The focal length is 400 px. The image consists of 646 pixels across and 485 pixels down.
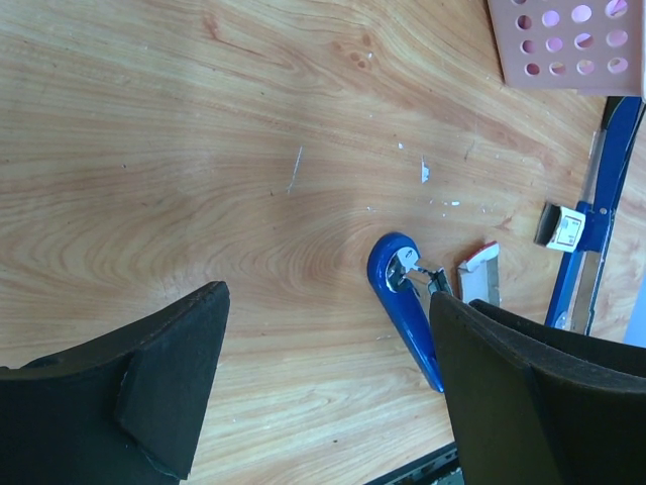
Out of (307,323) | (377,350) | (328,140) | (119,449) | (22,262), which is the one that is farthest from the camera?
(377,350)

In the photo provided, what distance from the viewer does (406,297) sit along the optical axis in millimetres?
241

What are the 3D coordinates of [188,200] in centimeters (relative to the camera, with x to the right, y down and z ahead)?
(-5.6, -1.8, 15.7)

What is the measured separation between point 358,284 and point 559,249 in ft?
0.809

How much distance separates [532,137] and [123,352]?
32.6 centimetres

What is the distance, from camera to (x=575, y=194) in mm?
391

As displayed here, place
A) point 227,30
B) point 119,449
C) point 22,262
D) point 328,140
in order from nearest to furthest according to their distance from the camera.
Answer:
point 119,449 → point 22,262 → point 227,30 → point 328,140

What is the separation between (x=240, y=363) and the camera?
19.2 cm

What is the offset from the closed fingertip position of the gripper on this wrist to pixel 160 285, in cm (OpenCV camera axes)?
(-6.7, -0.3, 0.9)

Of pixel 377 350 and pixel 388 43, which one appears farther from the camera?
pixel 377 350

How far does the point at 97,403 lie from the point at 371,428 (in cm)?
24.2

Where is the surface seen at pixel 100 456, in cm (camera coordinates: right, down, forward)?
(-4.2, 3.8, 7.1)

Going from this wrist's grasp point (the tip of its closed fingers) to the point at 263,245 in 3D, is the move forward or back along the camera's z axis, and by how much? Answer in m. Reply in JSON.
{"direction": "forward", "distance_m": 0.035}

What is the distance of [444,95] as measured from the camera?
0.769 feet

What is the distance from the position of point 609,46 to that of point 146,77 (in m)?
0.225

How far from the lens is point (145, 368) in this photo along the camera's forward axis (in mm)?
84

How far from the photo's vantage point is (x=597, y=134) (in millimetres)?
386

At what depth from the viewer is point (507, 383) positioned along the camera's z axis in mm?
84

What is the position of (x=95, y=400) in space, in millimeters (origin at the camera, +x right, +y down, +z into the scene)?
(-40, 26, 66)

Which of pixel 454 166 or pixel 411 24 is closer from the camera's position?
pixel 411 24

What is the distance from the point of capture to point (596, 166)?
0.404 meters

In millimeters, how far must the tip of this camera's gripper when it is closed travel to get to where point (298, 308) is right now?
60

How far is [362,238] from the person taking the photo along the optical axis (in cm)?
22.3

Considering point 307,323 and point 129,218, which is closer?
point 129,218

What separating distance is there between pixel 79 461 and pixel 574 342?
0.625 ft

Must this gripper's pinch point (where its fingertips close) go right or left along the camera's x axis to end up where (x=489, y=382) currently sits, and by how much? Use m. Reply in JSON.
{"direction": "right", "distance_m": 0.039}

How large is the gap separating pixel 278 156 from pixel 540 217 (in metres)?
0.278
